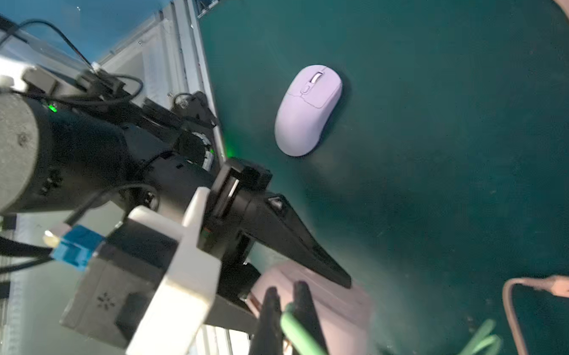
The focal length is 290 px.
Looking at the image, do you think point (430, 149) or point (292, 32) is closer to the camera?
point (430, 149)

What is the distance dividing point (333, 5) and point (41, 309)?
67.2 cm

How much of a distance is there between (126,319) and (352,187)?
0.855ft

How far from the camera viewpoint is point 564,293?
239 mm

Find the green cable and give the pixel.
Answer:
(311, 350)

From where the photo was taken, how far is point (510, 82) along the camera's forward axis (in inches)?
11.02

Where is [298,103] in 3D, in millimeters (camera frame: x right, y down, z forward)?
(16, -84, 333)

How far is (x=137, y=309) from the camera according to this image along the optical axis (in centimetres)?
10.9

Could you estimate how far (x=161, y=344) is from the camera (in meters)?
0.11

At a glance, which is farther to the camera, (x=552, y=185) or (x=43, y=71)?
(x=552, y=185)

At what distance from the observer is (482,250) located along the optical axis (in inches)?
10.66

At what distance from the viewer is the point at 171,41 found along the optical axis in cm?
50.1

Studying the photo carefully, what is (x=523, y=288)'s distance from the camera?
25.6 cm

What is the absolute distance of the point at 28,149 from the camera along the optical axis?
13.1 centimetres

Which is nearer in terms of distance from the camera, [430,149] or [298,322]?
[298,322]

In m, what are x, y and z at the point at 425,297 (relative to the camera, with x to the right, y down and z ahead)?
(0.132, 0.103, 0.284)

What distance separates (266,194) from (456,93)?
0.791ft

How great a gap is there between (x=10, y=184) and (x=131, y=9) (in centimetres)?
51.5
